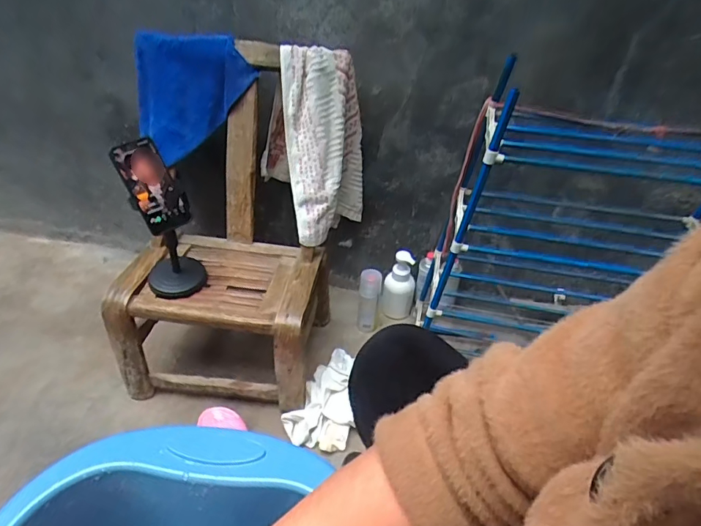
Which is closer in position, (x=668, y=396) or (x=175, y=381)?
(x=668, y=396)

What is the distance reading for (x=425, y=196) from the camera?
1161mm

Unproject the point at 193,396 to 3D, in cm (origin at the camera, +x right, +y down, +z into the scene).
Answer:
(-34.3, 29.2, 103.1)

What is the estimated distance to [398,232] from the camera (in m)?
1.236

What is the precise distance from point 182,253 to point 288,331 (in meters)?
0.324

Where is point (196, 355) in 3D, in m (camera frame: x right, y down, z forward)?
(-0.385, 0.232, 1.180)

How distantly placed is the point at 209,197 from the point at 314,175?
36.9 cm

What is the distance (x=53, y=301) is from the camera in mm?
1237

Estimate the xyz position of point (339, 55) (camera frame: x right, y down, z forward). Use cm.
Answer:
(-2.1, -39.5, 89.7)

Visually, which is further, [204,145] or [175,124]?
[204,145]

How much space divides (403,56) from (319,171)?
28.3cm

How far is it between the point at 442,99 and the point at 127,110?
75.3cm

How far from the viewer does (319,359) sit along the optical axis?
1.175 meters

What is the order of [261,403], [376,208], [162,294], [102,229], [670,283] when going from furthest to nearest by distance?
[102,229] > [376,208] > [261,403] > [162,294] > [670,283]

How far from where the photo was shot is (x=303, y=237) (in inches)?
38.44

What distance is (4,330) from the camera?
118.2 centimetres

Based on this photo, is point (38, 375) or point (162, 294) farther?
point (38, 375)

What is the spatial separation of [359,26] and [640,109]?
61.9 centimetres

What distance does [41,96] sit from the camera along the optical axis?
113.8 cm

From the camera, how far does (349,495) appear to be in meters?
0.337

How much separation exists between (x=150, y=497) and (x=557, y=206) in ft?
2.959

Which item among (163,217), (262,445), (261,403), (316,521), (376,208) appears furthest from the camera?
(376,208)

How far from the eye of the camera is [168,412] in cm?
102.5
